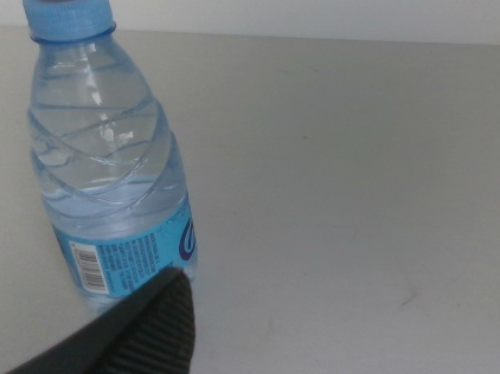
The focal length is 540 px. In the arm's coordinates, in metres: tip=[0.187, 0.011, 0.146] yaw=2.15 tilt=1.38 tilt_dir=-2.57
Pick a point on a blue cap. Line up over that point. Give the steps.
Blue cap: pixel (66, 10)
Spot straight below the gripper: below the picture
Error right in the picture ≈ -0.107 m
Error up in the picture ≈ 0.116 m
Picture right, in the arm's axes = (cos(yaw), sin(yaw)) = (cos(2.15), sin(2.15)) = (-0.547, 0.837)
Picture up, in the arm's axes = (-sin(yaw), cos(yaw)) = (-0.837, -0.547)
Move = error right · picture right + error up · picture up = -0.107 · (-0.547, 0.837) + 0.116 · (-0.837, -0.547) = (-0.039, -0.153) m
Target = tip + move = (0.187, 0.011) + (-0.039, -0.153) = (0.148, -0.142) m
Distance to move = √((-0.039)² + (-0.153)²) = 0.158 m
Lined up before moving (within 0.02 m)? 0.158 ≥ 0.02, so no
